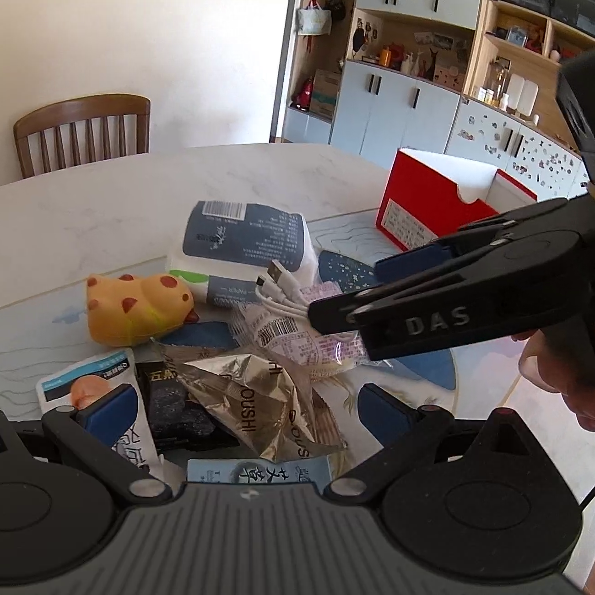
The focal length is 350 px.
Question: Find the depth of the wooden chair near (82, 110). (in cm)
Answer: Around 84 cm

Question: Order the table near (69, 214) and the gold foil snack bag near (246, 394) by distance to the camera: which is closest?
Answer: The gold foil snack bag

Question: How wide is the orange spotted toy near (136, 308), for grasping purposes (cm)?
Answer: Around 4 cm

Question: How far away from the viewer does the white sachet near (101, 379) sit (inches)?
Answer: Around 8 in

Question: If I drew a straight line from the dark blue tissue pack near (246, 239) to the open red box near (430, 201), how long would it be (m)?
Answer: Around 0.22 m

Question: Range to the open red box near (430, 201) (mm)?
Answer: Around 323 mm

